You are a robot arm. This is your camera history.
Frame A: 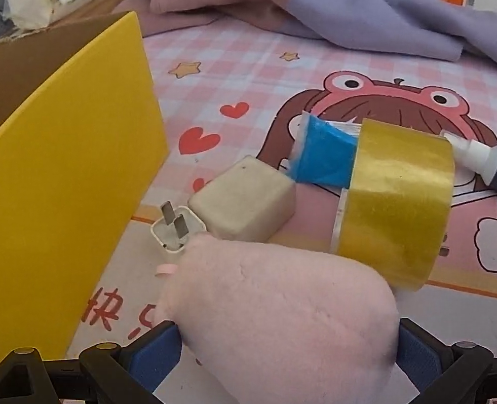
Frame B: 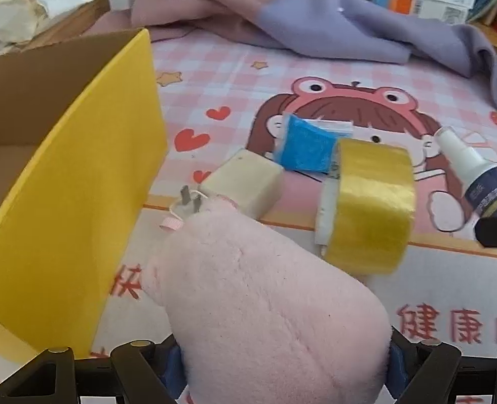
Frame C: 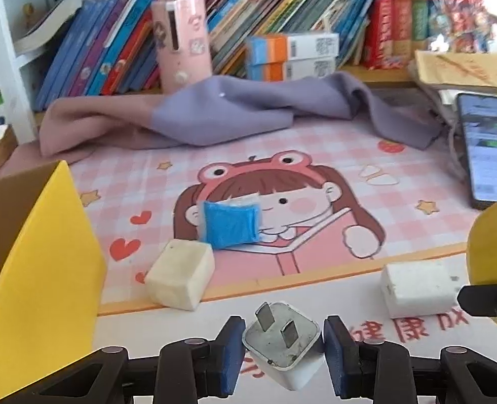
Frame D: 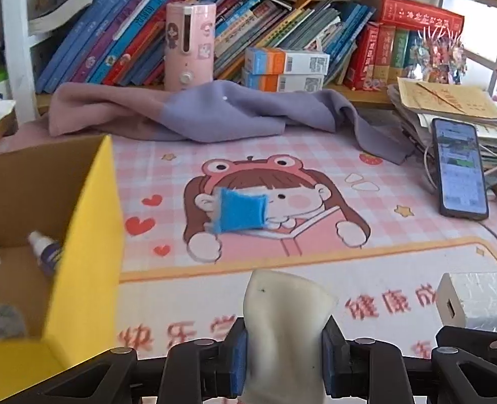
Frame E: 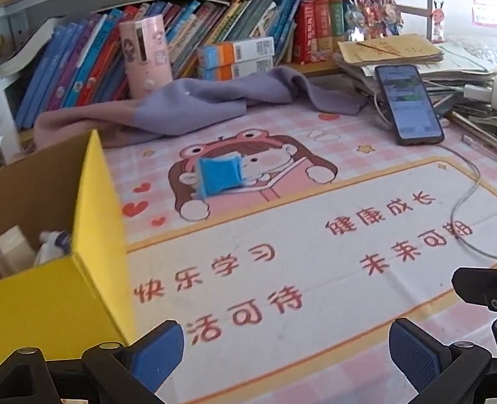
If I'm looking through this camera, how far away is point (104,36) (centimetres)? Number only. 66
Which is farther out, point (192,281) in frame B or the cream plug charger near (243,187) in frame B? cream plug charger near (243,187) in frame B
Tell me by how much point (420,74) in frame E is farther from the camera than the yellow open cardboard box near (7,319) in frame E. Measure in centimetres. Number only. 37
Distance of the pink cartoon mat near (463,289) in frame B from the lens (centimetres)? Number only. 23
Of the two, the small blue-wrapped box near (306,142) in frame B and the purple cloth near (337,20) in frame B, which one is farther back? purple cloth
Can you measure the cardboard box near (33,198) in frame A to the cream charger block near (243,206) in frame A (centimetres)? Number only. 11
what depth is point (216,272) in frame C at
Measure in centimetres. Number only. 33
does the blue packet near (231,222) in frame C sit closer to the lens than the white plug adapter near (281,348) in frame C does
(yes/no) no
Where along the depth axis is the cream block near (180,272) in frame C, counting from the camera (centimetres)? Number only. 29
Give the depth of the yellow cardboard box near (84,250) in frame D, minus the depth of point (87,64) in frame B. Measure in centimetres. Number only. -5
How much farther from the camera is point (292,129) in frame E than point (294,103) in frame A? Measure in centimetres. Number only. 27
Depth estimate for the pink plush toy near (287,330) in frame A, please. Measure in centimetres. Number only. 11
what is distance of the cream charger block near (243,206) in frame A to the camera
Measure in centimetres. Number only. 21
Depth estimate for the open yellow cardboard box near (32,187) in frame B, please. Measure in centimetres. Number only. 16
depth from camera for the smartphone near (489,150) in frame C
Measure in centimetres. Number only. 38
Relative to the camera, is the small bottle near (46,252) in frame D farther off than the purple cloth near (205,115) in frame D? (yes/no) no
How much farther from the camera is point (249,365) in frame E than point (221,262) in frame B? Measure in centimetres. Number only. 14
